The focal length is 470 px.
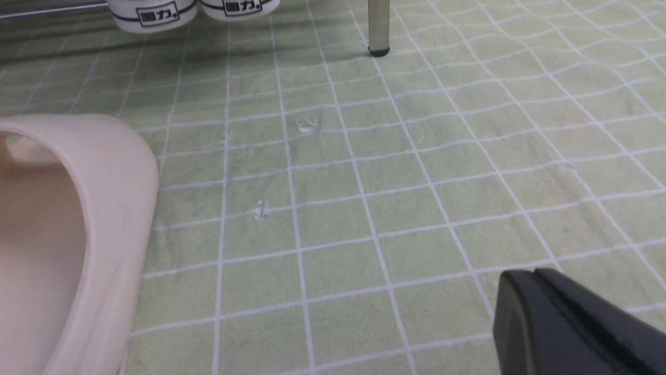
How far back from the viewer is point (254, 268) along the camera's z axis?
289mm

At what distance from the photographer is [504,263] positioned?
27.9 cm

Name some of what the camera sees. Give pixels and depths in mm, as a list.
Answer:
- rack leg (378, 28): 457 mm

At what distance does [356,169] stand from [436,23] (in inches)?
9.98

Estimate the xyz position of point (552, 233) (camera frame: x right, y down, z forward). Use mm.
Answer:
(130, 23, 293)

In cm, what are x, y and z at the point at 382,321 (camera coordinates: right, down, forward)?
(2.1, 6.8, 25.6)

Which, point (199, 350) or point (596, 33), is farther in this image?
point (596, 33)

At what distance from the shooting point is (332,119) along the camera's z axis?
0.40 metres

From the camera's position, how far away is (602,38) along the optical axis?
0.47m

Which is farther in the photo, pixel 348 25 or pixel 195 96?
pixel 348 25

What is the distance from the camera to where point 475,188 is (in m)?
0.33

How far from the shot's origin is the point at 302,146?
0.38 m

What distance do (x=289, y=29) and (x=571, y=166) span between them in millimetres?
342

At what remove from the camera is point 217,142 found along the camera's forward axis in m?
0.39

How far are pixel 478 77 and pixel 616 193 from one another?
16.7 centimetres

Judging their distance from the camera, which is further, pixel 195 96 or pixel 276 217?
pixel 195 96

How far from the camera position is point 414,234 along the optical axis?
0.983ft

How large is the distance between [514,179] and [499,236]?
56 mm
